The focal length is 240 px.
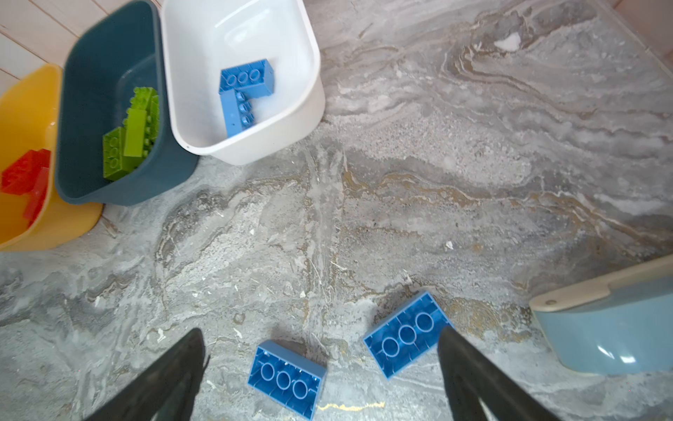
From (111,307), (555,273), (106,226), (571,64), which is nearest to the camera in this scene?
(555,273)

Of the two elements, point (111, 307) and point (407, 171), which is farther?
point (111, 307)

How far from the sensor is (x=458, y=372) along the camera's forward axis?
8.2cm

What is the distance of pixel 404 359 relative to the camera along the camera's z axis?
0.186 metres

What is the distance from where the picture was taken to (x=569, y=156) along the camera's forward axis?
0.199 metres

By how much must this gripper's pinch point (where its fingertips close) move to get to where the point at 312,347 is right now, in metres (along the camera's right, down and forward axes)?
(-0.011, 0.076, 0.133)

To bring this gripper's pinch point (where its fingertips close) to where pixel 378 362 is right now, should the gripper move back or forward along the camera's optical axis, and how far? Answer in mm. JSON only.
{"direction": "forward", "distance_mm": 92}

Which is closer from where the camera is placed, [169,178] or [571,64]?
[571,64]

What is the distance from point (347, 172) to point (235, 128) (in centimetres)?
13.2

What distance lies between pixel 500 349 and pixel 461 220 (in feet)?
0.325

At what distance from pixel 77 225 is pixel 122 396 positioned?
0.371m

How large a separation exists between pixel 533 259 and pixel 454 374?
6.53 inches

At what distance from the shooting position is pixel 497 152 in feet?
0.709

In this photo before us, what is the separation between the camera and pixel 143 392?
0.213 ft

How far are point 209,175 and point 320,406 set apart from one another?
271 mm

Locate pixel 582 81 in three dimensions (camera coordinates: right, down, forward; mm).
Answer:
(230, -104, 208)

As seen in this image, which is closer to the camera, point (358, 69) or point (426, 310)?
point (426, 310)

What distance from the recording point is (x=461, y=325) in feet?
0.645

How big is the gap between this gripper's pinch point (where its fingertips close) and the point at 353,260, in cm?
14.2

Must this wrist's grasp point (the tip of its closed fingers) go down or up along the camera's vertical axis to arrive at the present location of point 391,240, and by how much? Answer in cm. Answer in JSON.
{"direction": "up", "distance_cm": 2.1}

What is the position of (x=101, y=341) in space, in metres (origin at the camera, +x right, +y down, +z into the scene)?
(-0.287, 0.162, 0.304)

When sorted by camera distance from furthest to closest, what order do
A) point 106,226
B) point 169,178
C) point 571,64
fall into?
1. point 106,226
2. point 169,178
3. point 571,64

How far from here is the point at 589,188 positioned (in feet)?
0.626

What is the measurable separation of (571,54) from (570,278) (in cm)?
18.8

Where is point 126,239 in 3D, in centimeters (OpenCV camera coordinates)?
(-27.4, 4.1, 32.9)

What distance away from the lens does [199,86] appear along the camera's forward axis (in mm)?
300

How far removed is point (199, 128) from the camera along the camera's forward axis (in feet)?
0.895
